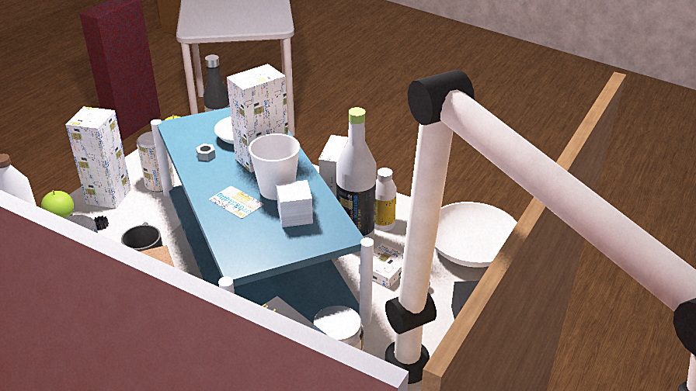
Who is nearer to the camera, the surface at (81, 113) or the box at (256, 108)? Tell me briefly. The box at (256, 108).
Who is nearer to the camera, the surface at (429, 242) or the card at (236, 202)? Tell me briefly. The surface at (429, 242).
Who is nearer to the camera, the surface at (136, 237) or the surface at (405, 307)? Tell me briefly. The surface at (405, 307).
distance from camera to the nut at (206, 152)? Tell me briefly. Depth: 1.40 metres.
